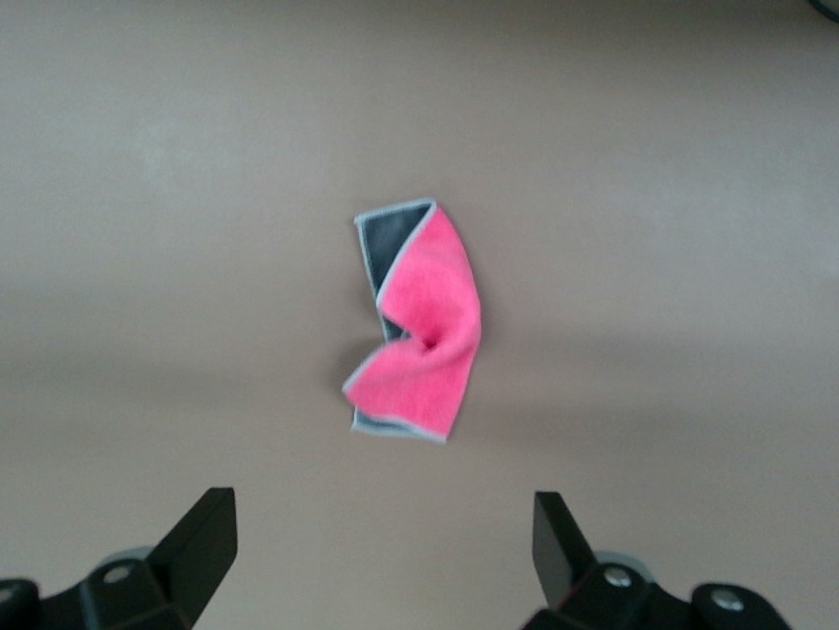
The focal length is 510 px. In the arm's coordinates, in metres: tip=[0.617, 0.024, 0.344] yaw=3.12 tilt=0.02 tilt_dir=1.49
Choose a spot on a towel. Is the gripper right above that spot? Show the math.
Towel: pixel (407, 393)
Spot straight below the gripper: (408, 333)
Gap right in the picture ≈ -0.003 m
Gap up in the picture ≈ -0.060 m
Picture right, in the arm's axes = (cos(yaw), sin(yaw)) = (cos(3.12), sin(3.12)) = (-1.000, 0.022)
Picture up, in the arm's axes = (-sin(yaw), cos(yaw)) = (-0.022, -1.000)
Move = gap right × picture right + gap up × picture up = -0.003 × (-1.000, 0.022) + (-0.060) × (-0.022, -1.000) = (0.004, 0.060) m
Target = tip + move = (0.617, 0.024) + (0.004, 0.060) = (0.621, 0.084) m
Length of the move = √(0.004² + 0.060²) = 0.060 m
Lined up (within 0.02 m)? 0.060 ≥ 0.02, so no
